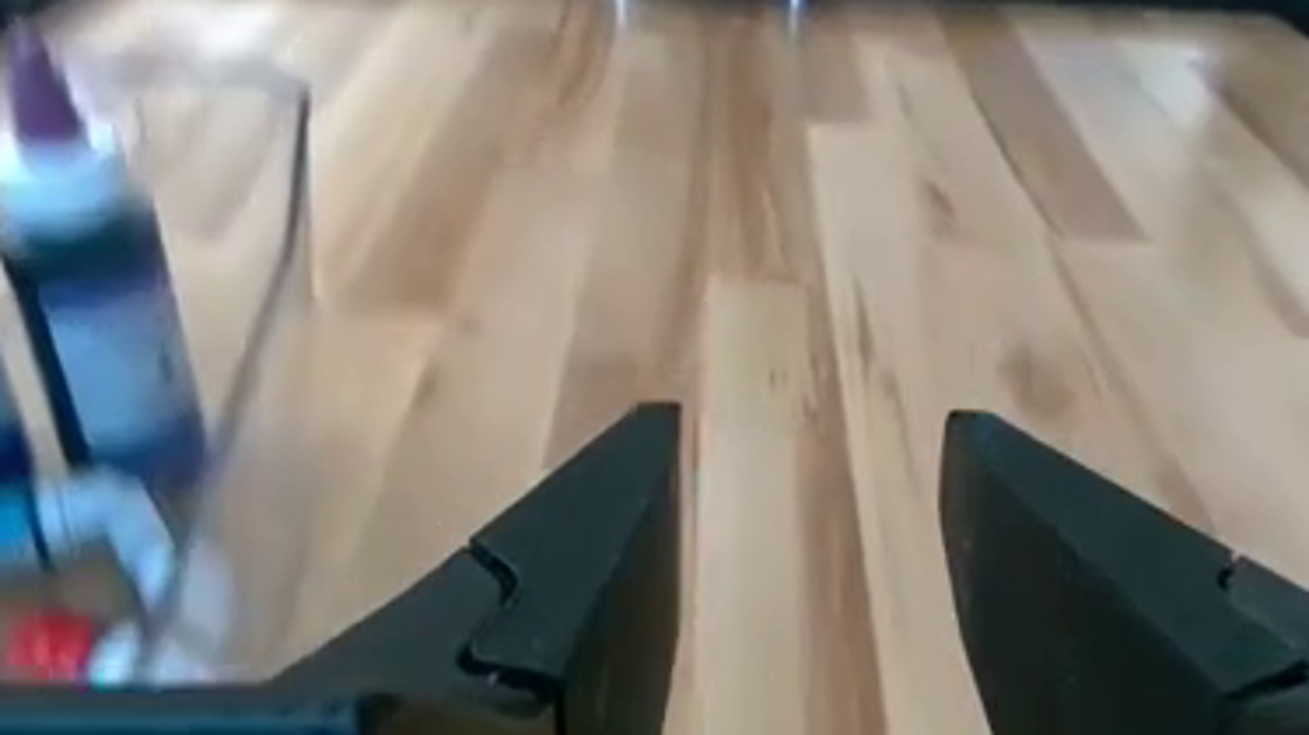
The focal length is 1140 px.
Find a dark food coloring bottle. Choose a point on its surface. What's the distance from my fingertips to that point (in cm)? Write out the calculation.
Where the fingertips would meet: pixel (834, 468), depth ≈ 11.0 cm
Dark food coloring bottle: pixel (78, 229), depth ≈ 26.1 cm
Ahead = object depth - fingertip depth = 26.1 - 11.0 = 15.1 cm
Right of the fingertips ≈ -16.1 cm
Down from the fingertips ≈ -2.8 cm
Distance = sqrt(ahead^2 + right^2 + down^2) = sqrt(15.1^2 + (-16.1)^2 + (-2.8)^2) = 22.2 cm
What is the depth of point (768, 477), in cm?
33.0
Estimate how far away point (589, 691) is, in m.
0.062
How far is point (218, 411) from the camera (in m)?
0.346
